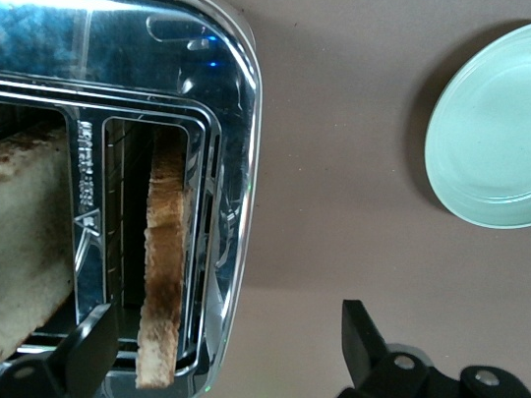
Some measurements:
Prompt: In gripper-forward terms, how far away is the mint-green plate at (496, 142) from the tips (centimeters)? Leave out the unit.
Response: 20.4

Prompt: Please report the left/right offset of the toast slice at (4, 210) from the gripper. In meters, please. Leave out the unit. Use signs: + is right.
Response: -0.096

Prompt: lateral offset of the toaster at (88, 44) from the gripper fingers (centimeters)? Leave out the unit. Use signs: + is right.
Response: -5.5

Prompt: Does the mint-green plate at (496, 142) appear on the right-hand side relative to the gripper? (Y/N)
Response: Y

